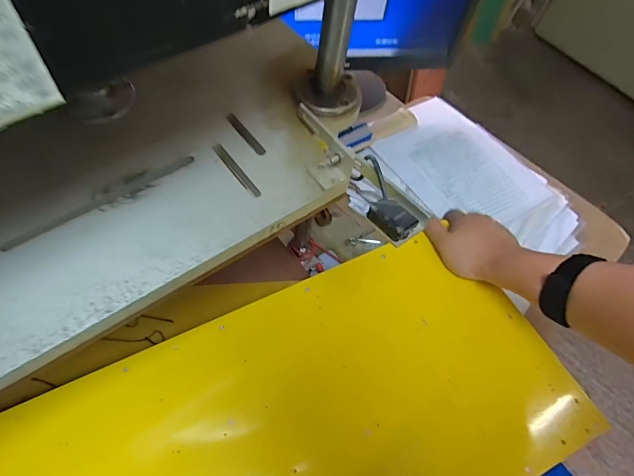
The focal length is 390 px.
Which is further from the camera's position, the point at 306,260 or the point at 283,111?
the point at 306,260

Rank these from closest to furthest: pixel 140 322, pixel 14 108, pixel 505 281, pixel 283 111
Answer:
pixel 14 108
pixel 283 111
pixel 505 281
pixel 140 322

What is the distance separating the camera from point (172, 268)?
0.266 meters

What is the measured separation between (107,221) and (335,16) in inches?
9.25

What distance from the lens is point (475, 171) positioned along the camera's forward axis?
0.741 meters

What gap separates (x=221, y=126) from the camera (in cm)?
34.4

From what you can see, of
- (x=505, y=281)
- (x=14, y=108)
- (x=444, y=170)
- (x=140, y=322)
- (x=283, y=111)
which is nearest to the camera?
(x=14, y=108)

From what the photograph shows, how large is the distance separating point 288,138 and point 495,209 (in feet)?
1.601

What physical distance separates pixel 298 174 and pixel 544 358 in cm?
37.3

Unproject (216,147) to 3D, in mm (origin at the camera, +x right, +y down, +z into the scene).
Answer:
(-87, -77, 332)

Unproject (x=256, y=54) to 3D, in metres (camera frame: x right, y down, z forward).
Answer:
(-0.062, -0.179, 0.393)

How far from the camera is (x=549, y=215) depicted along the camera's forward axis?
2.351 feet

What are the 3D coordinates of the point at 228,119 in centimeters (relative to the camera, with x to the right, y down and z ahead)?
(-8.0, -10.5, 35.0)

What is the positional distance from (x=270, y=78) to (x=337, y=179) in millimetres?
133

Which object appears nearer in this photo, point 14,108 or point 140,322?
point 14,108

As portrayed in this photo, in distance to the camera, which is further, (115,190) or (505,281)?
(505,281)

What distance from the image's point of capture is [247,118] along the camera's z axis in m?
0.354

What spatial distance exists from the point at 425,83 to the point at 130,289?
7.053ft

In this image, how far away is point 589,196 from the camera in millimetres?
2258

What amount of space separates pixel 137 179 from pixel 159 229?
5.4 cm

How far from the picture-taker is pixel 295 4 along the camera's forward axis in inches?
7.84

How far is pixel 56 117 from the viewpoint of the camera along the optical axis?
0.312 metres

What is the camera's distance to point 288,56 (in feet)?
1.299
